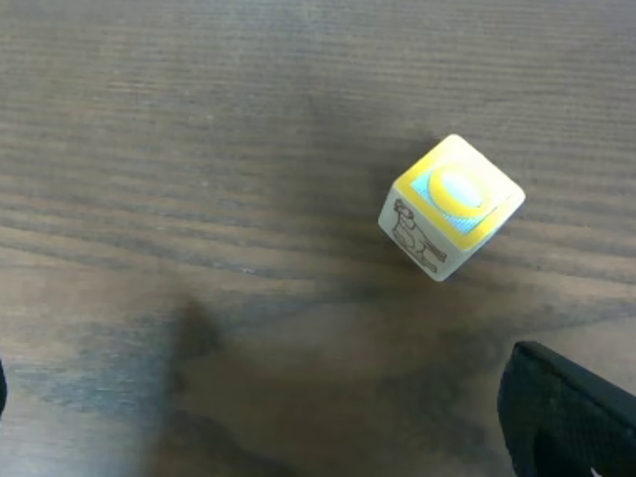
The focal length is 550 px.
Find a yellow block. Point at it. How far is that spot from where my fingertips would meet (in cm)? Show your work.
Where the fingertips would meet: at (241, 369), depth ≈ 9.5 cm
Yellow block: at (451, 206), depth ≈ 16.3 cm
Forward = object depth - fingertip depth = 16.3 - 9.5 = 6.8 cm
Right of the fingertips ≈ 6.2 cm
Down from the fingertips ≈ -2.5 cm
Straight-line distance = sqrt(forward^2 + right^2 + down^2) = sqrt(6.8^2 + 6.2^2 + (-2.5)^2) = 9.5 cm
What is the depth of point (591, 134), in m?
0.209
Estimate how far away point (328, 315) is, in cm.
18.1
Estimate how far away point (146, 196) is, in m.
0.205
